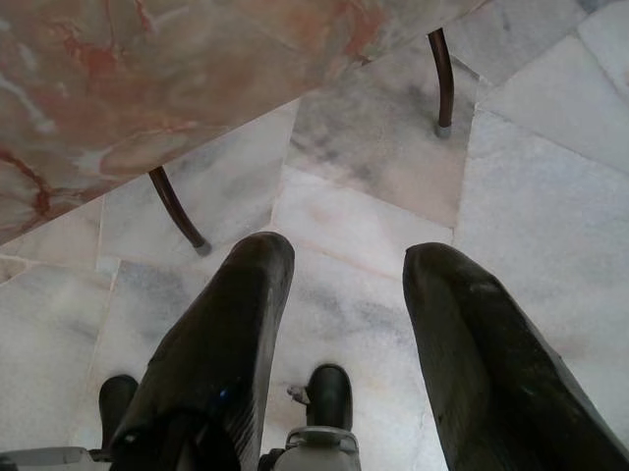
Query: What depth would a depth sensor at the camera report for the marble floor at (373, 196)? A rough figure will do. Write numbers in words.
Result: six hundred ninety-three millimetres
Query: Looking at this photo, what's the depth of the point at (261, 285)? A rough figure will do. Write numbers in words.
Result: seventy-three millimetres
Query: Is it the case that the point at (211, 215) lies farther from the camera than the point at (393, 450)? (Y/N)
Result: Y
Query: What's the camera depth reading for the point at (406, 391)? A rough figure will do. Write numbers in words.
Result: six hundred twenty-four millimetres
Query: i need the depth for the point at (72, 83)
A rough figure will do. Write numbers in words.
Result: three hundred twenty millimetres
Query: Now determine: the point at (590, 72) or the point at (21, 84), which is farther from the camera?
Result: the point at (590, 72)
